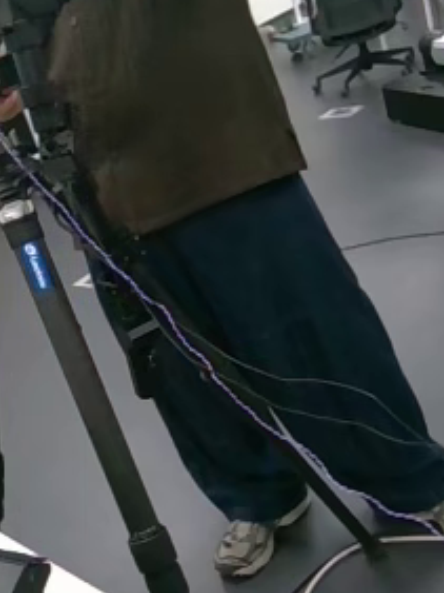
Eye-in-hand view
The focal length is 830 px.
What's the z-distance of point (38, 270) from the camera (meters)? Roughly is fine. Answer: 0.98 m.
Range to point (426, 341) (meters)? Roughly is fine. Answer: 2.39 m.
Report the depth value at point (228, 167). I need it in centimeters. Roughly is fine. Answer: 127 cm.
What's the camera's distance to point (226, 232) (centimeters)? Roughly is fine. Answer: 132 cm.
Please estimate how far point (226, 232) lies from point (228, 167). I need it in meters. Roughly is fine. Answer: 0.11 m.
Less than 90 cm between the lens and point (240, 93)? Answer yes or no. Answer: No.
